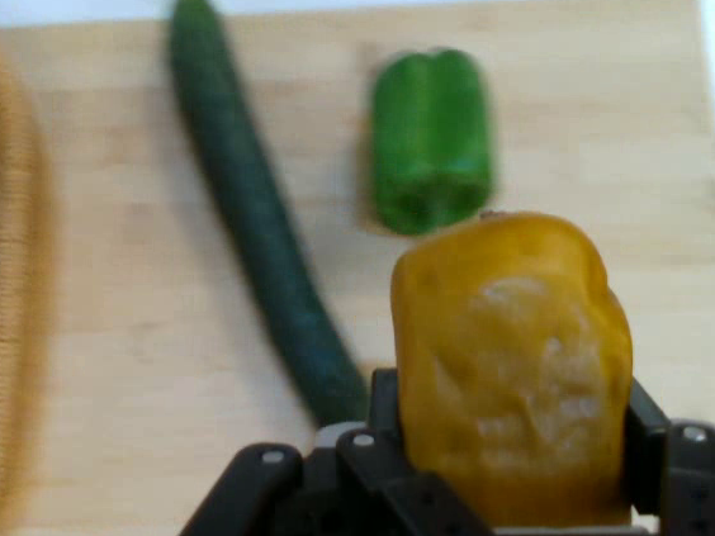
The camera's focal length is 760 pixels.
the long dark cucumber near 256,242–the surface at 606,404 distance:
26 centimetres
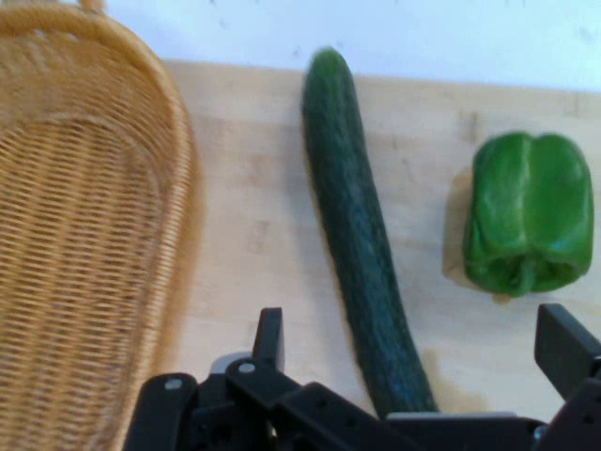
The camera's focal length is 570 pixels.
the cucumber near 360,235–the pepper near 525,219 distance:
9 centimetres
